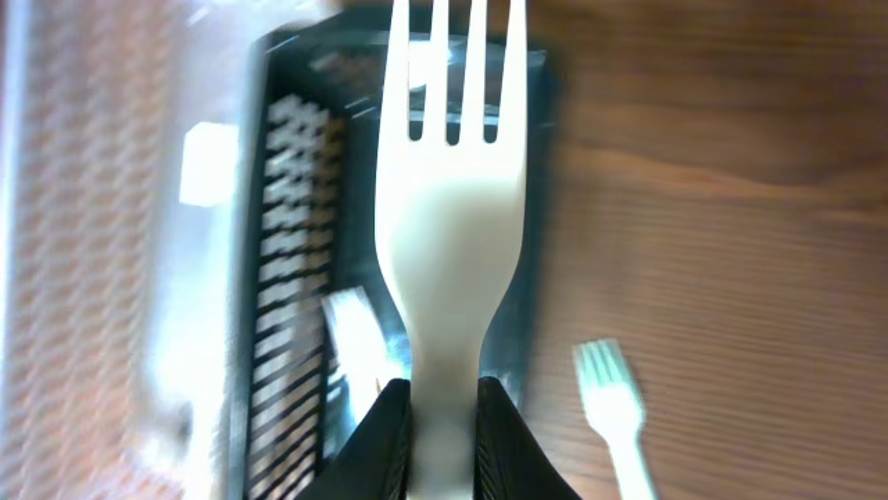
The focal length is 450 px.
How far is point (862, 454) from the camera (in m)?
0.24
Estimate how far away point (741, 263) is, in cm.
23.9
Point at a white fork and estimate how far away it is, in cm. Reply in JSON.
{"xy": [448, 292], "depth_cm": 8.8}
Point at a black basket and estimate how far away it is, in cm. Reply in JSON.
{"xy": [310, 250], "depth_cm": 24.4}
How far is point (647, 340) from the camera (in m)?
0.25
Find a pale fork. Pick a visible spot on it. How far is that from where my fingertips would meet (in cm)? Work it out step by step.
Where the fingertips would meet: at (439, 413), depth ≈ 9.5 cm
Pale fork: at (608, 389), depth ≈ 25.6 cm
Ahead = object depth - fingertip depth = 25.6 - 9.5 = 16.1 cm
Right of the fingertips ≈ 9.6 cm
Down from the fingertips ≈ 4.6 cm
Total distance = √(ahead² + right² + down²) = √(16.1² + 9.6² + 4.6²) = 19.3 cm
